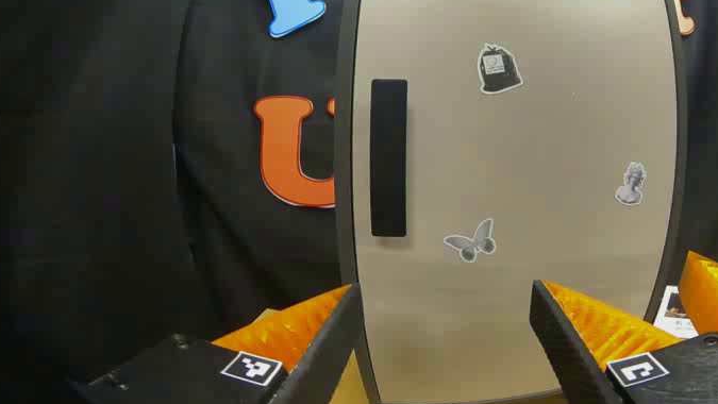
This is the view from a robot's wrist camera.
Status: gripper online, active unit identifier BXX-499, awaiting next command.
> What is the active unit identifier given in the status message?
BXX-499
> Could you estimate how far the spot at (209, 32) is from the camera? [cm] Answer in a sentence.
From the viewpoint of this photo, the spot at (209, 32) is 90.9 cm away.
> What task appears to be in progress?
The gripper appears to be approaching a door, possibly to open it by its handle.
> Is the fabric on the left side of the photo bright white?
No, it is not.
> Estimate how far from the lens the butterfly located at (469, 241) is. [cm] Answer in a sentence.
Relative to the camera, the butterfly located at (469, 241) sits at a depth of 32.8 cm.
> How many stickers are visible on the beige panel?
Three stickers
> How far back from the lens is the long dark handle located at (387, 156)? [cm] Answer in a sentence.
The long dark handle located at (387, 156) is at a depth of 31.6 cm.
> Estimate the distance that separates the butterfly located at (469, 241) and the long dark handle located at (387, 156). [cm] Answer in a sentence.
The distance from the butterfly located at (469, 241) to the long dark handle located at (387, 156) is 12.6 cm.
